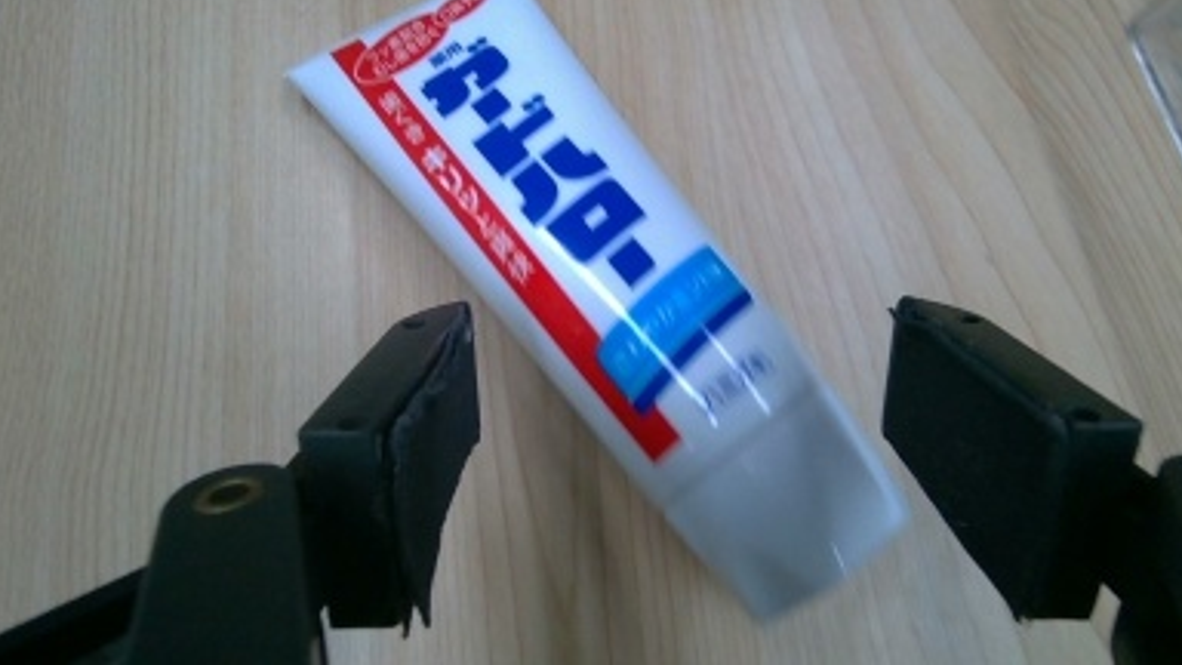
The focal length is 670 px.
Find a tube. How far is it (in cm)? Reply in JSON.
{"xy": [592, 297], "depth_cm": 12.8}
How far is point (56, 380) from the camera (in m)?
0.139
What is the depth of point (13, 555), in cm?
12.9
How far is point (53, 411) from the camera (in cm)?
13.7
